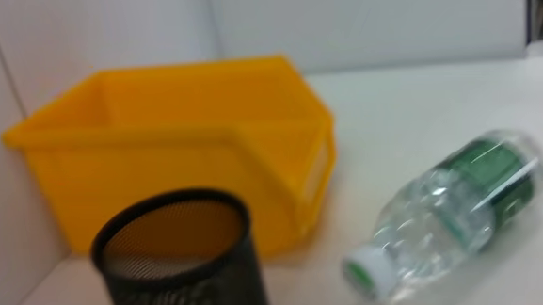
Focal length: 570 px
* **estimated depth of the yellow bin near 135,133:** 379 millimeters
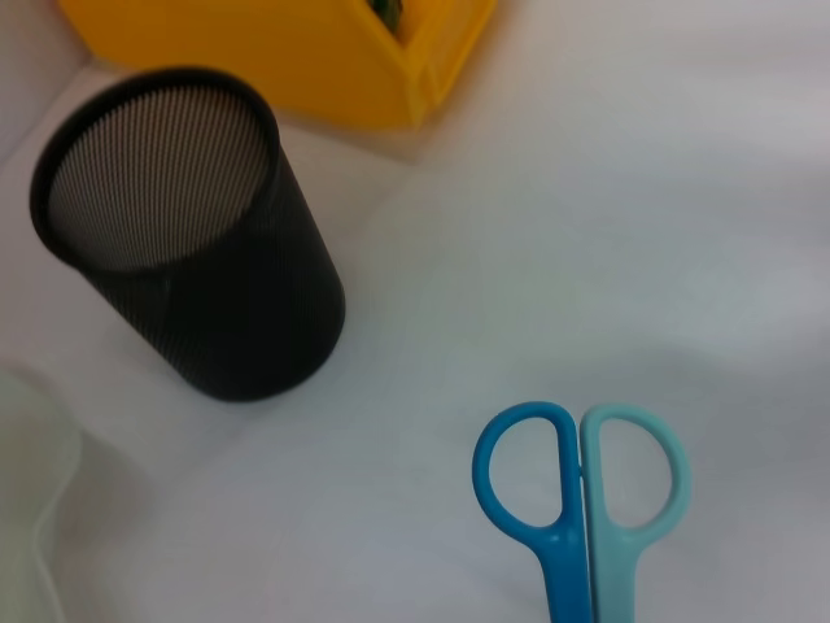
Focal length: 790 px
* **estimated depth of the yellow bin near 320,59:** 326 millimeters
